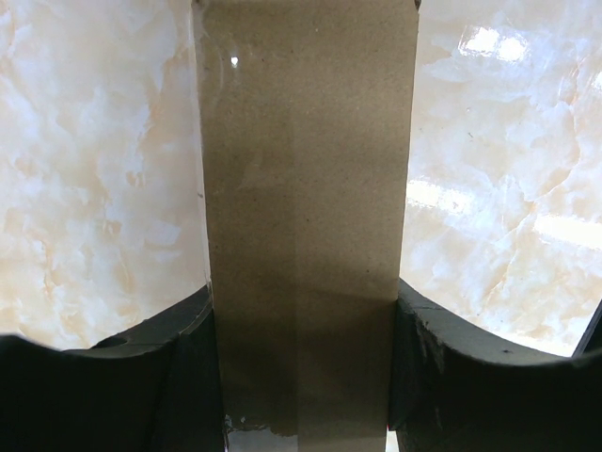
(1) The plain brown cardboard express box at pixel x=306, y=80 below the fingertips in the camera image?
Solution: no
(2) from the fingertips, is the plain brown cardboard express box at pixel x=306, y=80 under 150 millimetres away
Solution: yes
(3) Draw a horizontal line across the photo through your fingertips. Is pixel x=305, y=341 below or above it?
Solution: below
